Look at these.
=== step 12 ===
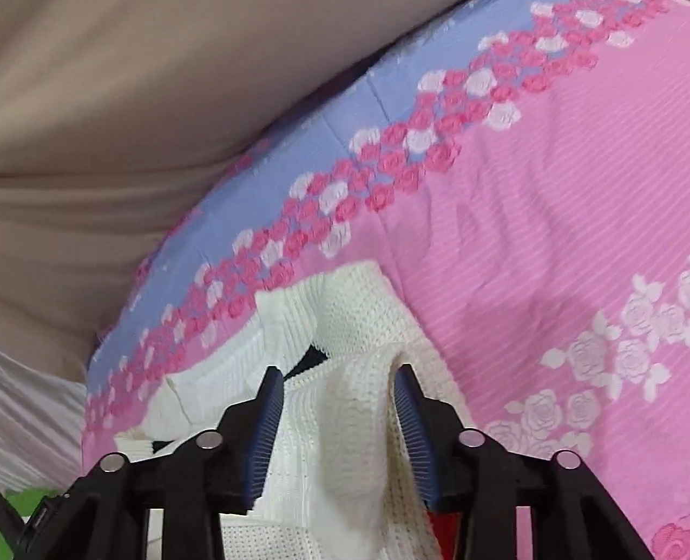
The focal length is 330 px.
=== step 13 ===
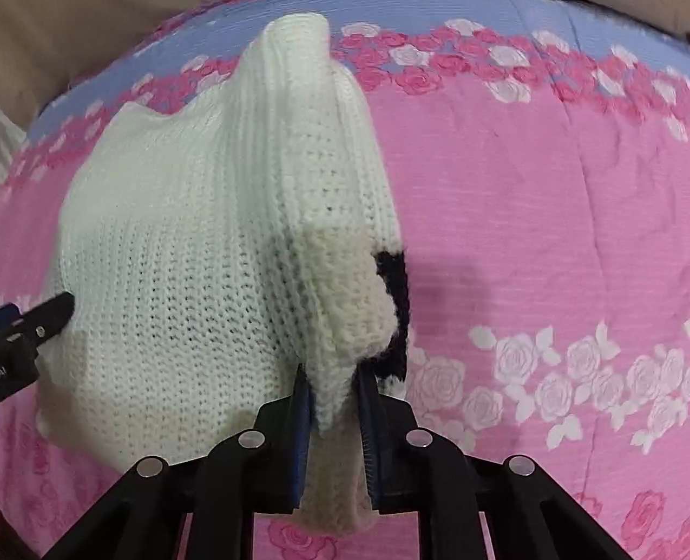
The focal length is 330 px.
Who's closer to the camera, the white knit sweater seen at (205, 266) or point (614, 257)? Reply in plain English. Of the white knit sweater seen at (205, 266) and point (614, 257), the lower depth value goes to the white knit sweater seen at (205, 266).
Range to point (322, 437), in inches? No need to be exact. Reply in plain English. In camera coordinates, point (322, 437) has a depth of 4 inches.
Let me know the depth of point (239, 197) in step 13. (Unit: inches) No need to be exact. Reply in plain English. In camera coordinates, point (239, 197) in step 13 has a depth of 5 inches.
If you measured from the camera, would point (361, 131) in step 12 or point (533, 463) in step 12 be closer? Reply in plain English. Weighing point (361, 131) in step 12 against point (533, 463) in step 12 for camera distance, the nearer is point (533, 463) in step 12.
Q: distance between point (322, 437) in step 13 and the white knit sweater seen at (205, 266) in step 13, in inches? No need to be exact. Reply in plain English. The real-world distance between point (322, 437) in step 13 and the white knit sweater seen at (205, 266) in step 13 is approximately 3 inches.
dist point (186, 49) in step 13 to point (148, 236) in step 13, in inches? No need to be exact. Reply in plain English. The distance separating point (186, 49) in step 13 and point (148, 236) in step 13 is roughly 14 inches.
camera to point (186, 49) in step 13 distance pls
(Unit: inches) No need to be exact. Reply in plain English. Along the camera's viewing axis, point (186, 49) in step 13 is 13 inches out.
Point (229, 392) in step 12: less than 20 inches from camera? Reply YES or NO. YES
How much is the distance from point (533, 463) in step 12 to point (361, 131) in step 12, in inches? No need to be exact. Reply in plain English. distance from point (533, 463) in step 12 to point (361, 131) in step 12 is roughly 14 inches
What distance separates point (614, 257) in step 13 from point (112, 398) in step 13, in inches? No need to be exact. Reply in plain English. The real-world distance between point (614, 257) in step 13 and point (112, 398) in step 13 is approximately 11 inches.
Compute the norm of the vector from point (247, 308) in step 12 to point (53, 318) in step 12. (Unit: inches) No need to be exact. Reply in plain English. The vector from point (247, 308) in step 12 to point (53, 318) in step 12 has a length of 28 inches.
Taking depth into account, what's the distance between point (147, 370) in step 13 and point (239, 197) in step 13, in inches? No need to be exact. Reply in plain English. As the crow flies, point (147, 370) in step 13 to point (239, 197) in step 13 is 3 inches.
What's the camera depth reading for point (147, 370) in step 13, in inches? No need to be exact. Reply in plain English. Point (147, 370) in step 13 is at a depth of 5 inches.
